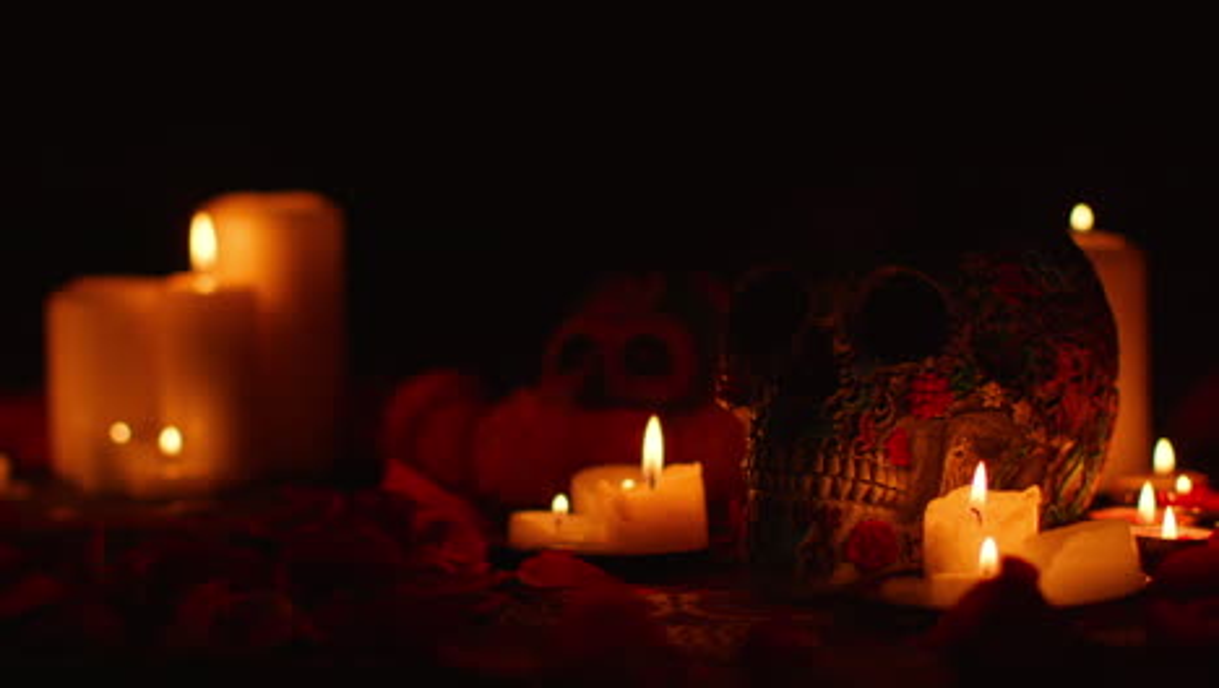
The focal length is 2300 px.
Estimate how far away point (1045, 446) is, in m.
0.999
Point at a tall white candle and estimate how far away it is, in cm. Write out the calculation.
Location: (1131, 345)
Opposite edges: (1090, 207), (1136, 473)
Size in the image = √((1136 − 1090)² + (473 − 207)²) = 270 px
Real size ≈ 13.7 cm
Depth = focal length × real size / size in the image = 2300 × 13.7 / 270 = 116.7 cm
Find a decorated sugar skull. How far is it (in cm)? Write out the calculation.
Location: (912, 387)
Opposite edges: (746, 470), (1105, 303)
Size in the image = √((1105 − 746)² + (470 − 303)²) = 396 px
Real size ≈ 17.1 cm
Depth = focal length × real size / size in the image = 2300 × 17.1 / 396 = 99.3 cm
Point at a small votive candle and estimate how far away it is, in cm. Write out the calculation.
Location: (548, 527)
Opposite edges: (509, 532), (592, 525)
Size in the image = √((592 − 509)² + (532 − 525)²) = 83 px
Real size ≈ 3.9 cm
Depth = focal length × real size / size in the image = 2300 × 3.9 / 83 = 108.1 cm
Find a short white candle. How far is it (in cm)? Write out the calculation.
Location: (975, 525)
Opposite edges: (923, 548), (1040, 493)
Size in the image = √((1040 − 923)² + (548 − 493)²) = 129 px
Real size ≈ 5.4 cm
Depth = focal length × real size / size in the image = 2300 × 5.4 / 129 = 96.3 cm
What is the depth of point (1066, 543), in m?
0.946
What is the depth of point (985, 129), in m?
1.291
